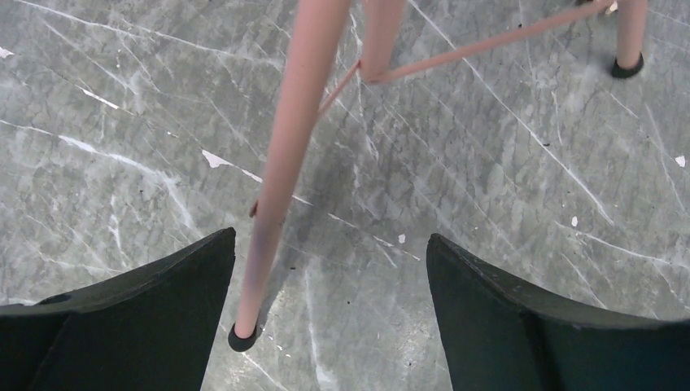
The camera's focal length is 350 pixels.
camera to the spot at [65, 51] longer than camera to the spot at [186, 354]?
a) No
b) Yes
b) Yes
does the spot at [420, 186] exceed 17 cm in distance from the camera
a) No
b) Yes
b) Yes
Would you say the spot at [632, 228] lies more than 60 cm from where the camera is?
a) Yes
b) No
b) No
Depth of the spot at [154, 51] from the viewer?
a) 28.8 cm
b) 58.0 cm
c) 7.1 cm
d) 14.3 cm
a) 28.8 cm
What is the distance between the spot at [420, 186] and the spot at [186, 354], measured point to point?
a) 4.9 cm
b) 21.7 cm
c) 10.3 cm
b) 21.7 cm
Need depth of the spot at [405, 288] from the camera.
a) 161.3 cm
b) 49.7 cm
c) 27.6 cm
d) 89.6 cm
c) 27.6 cm
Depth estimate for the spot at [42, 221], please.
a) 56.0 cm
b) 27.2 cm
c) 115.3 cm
b) 27.2 cm
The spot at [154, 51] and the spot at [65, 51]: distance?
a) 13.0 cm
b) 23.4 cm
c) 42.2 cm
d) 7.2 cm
d) 7.2 cm
